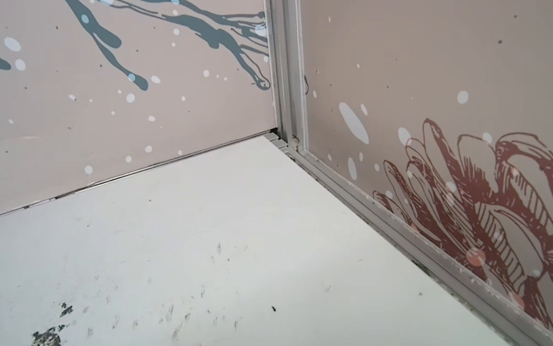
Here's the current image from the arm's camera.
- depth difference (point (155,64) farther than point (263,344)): 23.5 cm
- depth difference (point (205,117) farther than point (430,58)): 22.6 cm
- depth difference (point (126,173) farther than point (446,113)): 20.0 cm
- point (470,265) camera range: 34.0 cm
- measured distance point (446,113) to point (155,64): 36.4 cm
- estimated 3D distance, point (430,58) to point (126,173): 41.2 cm
